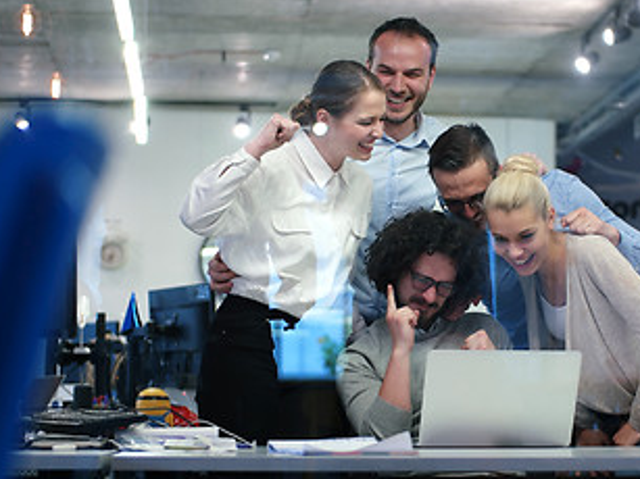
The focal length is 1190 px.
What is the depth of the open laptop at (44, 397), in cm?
354.5
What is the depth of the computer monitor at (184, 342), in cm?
448.0
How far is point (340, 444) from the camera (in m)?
3.107
